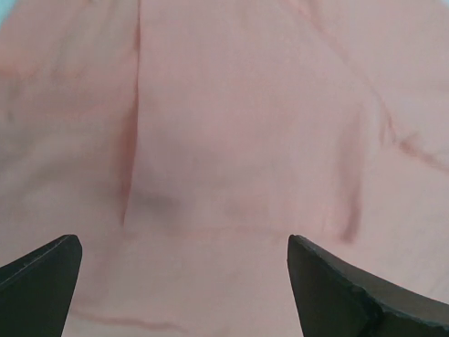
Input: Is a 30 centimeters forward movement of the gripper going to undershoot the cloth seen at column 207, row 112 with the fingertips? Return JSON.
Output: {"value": false}
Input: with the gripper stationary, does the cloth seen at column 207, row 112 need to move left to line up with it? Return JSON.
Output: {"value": true}
